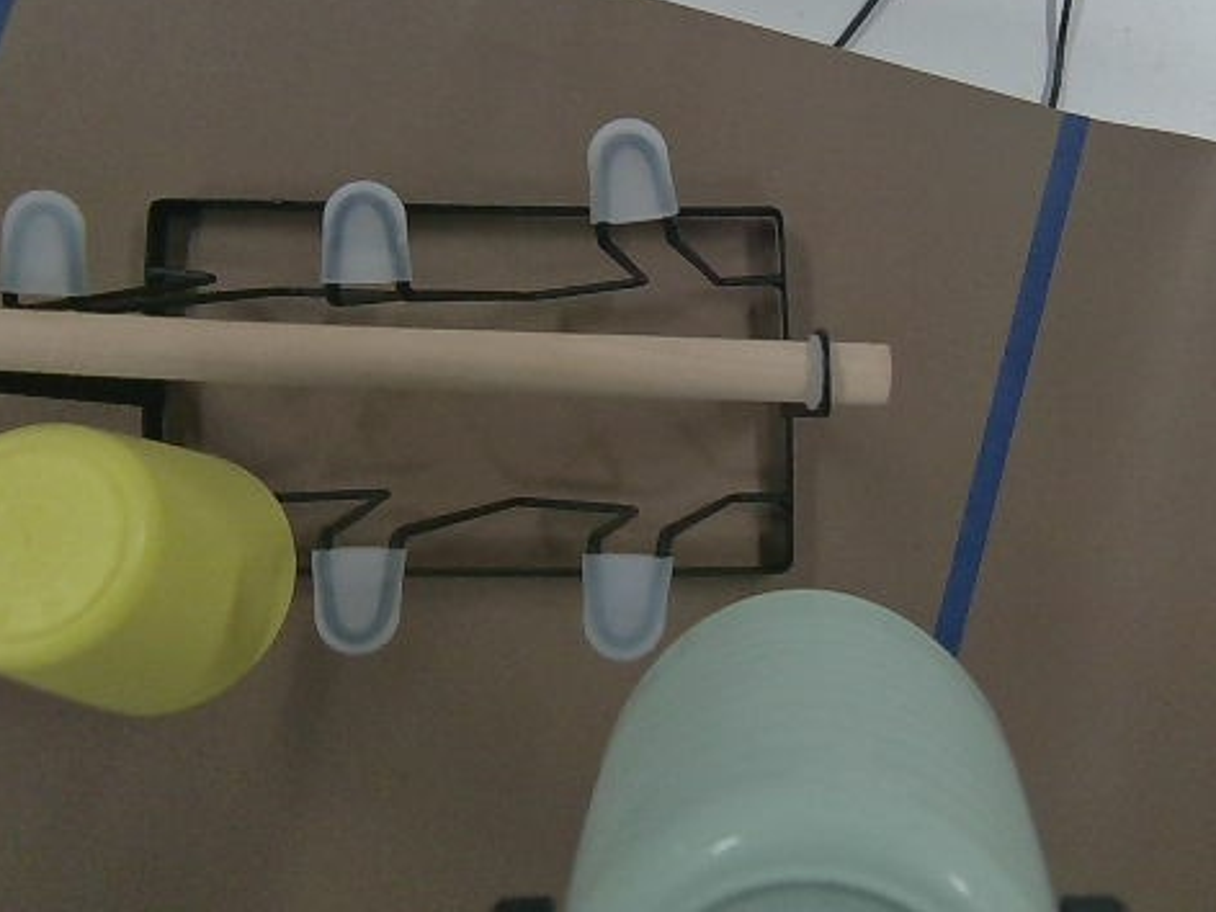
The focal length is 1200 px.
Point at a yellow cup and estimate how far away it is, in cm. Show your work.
Pixel: (106, 570)
Edges: (63, 694), (136, 439)
Apparent span = sqrt((136 - 63)**2 + (694 - 439)**2) = 265 px
Physical span ~ 5.9 cm
Depth = focal length * physical span / apparent span = 1200 * 5.9 / 265 = 26.7 cm
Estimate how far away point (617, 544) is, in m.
0.42
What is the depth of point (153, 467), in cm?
28.7
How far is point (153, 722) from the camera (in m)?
0.41
